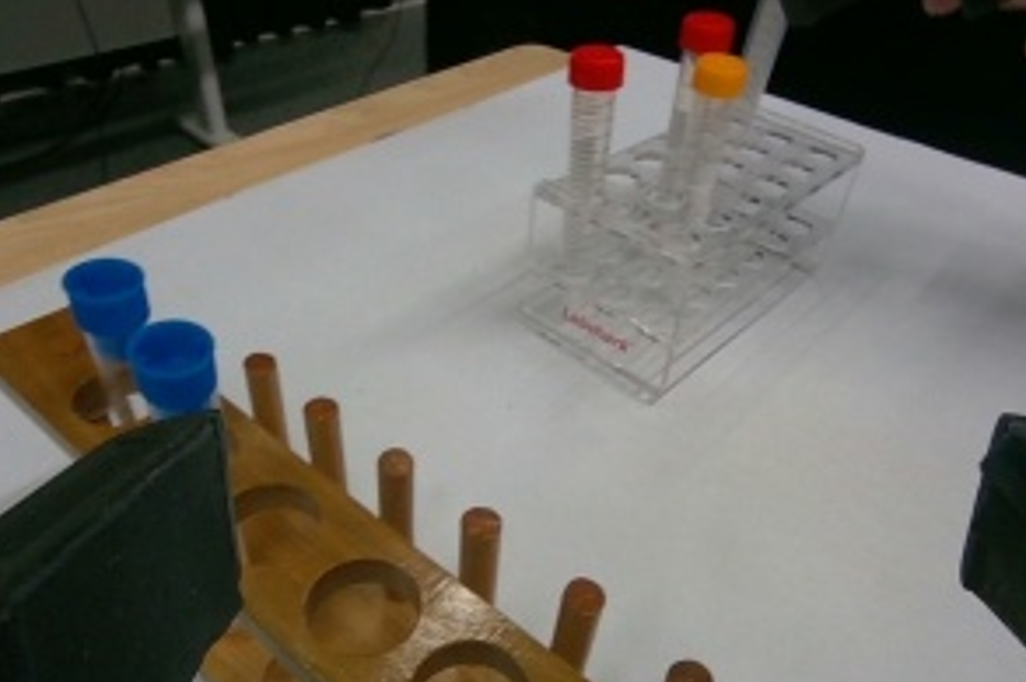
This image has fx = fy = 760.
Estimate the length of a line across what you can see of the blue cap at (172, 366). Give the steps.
Real size ≈ 1.4 cm
Edge pixels: (136, 371), (212, 362)
Size in pixels = √((212 − 136)² + (371 − 362)²) = 77 px
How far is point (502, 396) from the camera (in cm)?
32.9
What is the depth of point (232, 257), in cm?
39.0
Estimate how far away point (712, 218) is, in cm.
31.5
